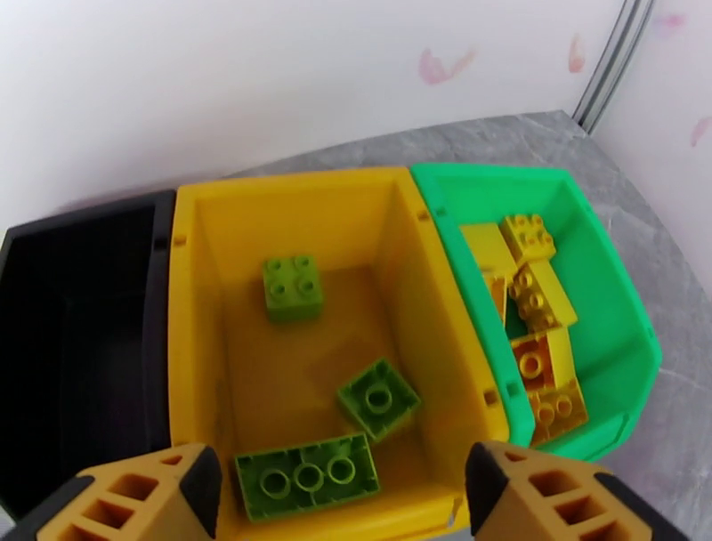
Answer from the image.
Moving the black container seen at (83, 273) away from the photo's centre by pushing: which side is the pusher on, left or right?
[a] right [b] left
[a]

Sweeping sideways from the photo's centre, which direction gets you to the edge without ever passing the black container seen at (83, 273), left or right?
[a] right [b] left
[a]

